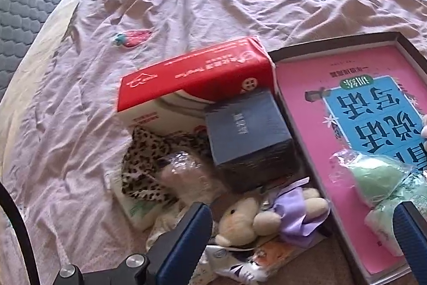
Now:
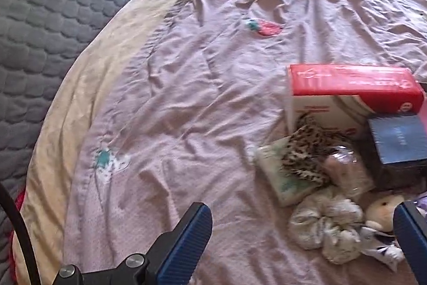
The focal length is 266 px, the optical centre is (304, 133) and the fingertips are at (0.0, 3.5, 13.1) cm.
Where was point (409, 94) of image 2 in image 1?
[248, 68]
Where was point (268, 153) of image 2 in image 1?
[117, 178]
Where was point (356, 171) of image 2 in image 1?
[196, 178]
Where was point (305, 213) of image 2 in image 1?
[155, 235]
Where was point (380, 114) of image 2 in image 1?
[220, 102]
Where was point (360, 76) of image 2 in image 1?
[192, 64]
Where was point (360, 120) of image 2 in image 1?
[201, 115]
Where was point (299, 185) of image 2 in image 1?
[144, 206]
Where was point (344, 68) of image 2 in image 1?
[177, 61]
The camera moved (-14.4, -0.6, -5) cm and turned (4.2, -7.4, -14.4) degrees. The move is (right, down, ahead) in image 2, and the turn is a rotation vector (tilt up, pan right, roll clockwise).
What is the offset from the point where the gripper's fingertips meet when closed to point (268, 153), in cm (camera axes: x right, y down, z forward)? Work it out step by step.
Match in image 1: (117, 178)
Lens distortion: too large to triangulate
Depth: about 32.0 cm
Right of the camera = (x - centre x) * depth / focal length = (268 - 304) * 32.0 / 266 = -4.3 cm
Down from the camera = (y - centre y) * depth / focal length = (153 - 133) * 32.0 / 266 = 2.4 cm
From the fingertips = (right, down, depth) - fingertips = (-4.3, 2.4, 32.0) - (0.0, 3.5, 13.1) = (-4.3, -1.1, 18.9) cm
Between the fingers? no
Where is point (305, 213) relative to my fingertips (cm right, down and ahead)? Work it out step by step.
Match in image 1: (155, 235)
Lens distortion: too large to triangulate
Depth: about 28.4 cm
Right of the camera: about 0.1 cm
Down from the camera: about 8.8 cm
From the fingertips = (right, down, depth) - fingertips = (0.1, 8.8, 28.4) - (0.0, 3.5, 13.1) = (0.1, 5.3, 15.3) cm
Between the fingers? no
